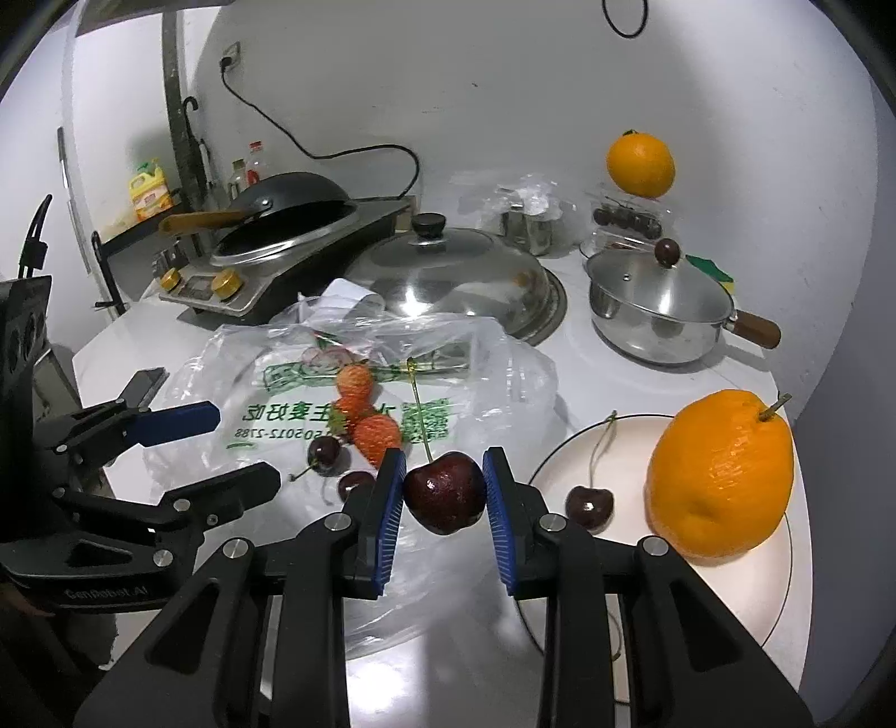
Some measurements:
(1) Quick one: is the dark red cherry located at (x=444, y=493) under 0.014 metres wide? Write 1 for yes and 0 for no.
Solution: 0
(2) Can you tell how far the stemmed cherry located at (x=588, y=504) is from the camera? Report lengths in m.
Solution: 0.167 metres
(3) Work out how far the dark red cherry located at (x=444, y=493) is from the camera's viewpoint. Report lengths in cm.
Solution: 10.4 centimetres
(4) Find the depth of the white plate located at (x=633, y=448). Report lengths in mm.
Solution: 202 millimetres
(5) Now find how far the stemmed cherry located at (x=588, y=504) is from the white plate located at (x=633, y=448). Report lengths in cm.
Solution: 6.2 centimetres
